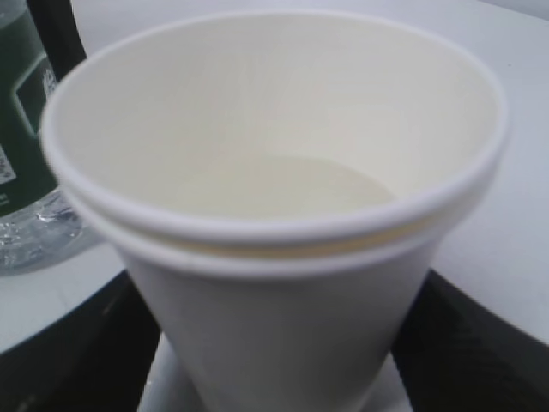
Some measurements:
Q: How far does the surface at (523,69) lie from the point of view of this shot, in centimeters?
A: Approximately 28.3 cm.
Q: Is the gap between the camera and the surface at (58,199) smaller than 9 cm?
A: No.
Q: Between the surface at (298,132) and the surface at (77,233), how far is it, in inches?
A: Approximately 3.8 in.
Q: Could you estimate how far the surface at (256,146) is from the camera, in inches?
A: Approximately 4.9 in.
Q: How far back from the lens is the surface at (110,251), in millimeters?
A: Approximately 166 mm.
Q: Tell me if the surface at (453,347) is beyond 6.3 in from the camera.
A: No.
